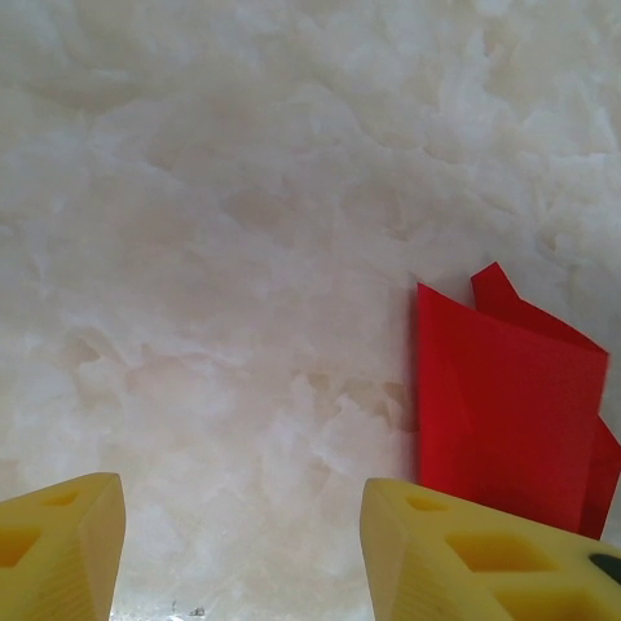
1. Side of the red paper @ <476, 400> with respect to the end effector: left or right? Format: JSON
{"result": "right"}
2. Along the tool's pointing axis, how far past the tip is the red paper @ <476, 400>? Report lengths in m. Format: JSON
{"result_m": 0.114}
